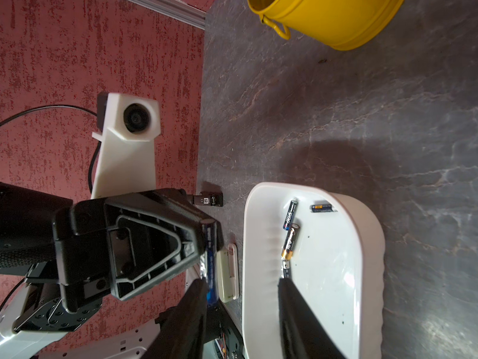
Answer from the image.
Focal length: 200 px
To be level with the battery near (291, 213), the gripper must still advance one hundred seventy-one millimetres.
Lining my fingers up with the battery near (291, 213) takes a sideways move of seventy-three millimetres to the right.
